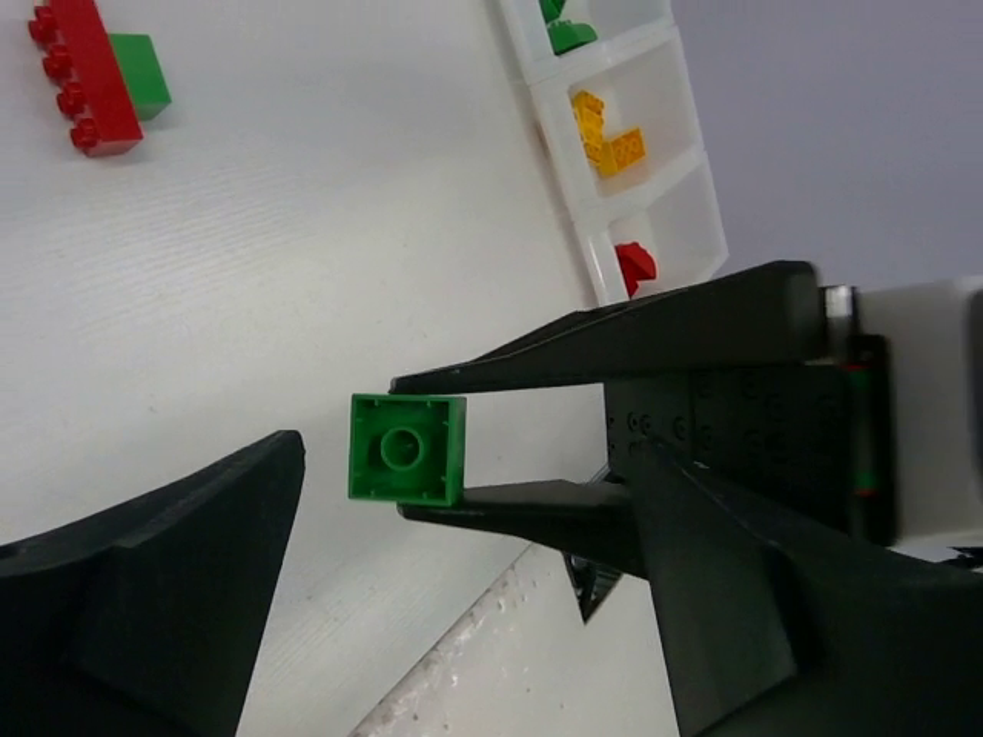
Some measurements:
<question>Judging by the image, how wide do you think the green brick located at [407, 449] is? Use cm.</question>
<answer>I'd put it at 3.6 centimetres.</answer>
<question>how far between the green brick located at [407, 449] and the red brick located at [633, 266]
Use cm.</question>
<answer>~48.0 centimetres</answer>
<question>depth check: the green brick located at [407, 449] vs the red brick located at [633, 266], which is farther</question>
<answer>The red brick, it's more distant.</answer>
